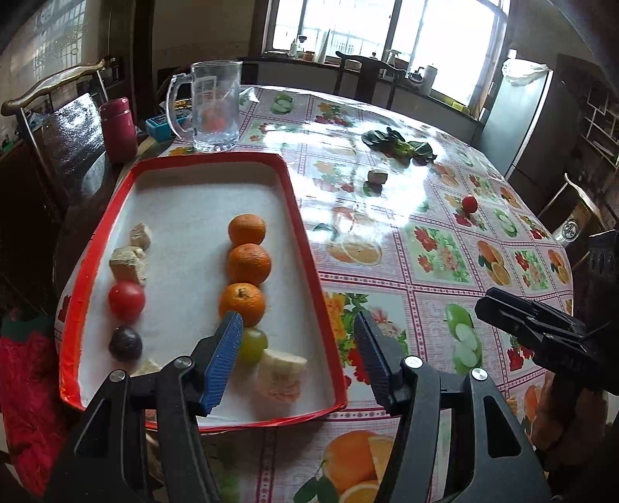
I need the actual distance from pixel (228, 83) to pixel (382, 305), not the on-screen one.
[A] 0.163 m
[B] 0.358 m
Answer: B
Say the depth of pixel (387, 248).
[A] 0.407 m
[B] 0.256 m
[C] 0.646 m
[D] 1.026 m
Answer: B
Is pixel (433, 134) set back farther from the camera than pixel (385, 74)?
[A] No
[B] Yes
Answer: A
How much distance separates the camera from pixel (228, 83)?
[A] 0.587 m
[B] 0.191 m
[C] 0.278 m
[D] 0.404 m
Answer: C
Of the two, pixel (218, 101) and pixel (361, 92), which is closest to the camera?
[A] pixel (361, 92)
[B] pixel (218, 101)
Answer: B
